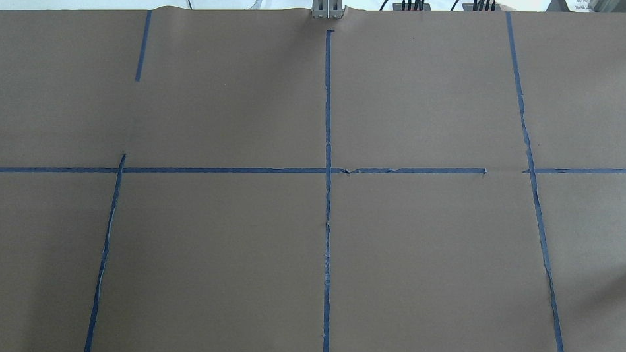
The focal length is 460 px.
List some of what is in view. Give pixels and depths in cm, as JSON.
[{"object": "grey aluminium frame post", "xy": [326, 3], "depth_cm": 99.4}, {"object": "metal cup", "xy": [603, 0], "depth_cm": 107.4}]
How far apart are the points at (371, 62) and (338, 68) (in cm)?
7.1
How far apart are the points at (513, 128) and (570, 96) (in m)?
0.15
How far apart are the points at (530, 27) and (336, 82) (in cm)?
45.7
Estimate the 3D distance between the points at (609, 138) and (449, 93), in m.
0.33
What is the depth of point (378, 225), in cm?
86.1
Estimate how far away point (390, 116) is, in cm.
93.9
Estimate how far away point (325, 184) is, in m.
0.89
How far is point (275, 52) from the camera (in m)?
0.99
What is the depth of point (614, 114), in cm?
94.3
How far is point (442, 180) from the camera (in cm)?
89.1
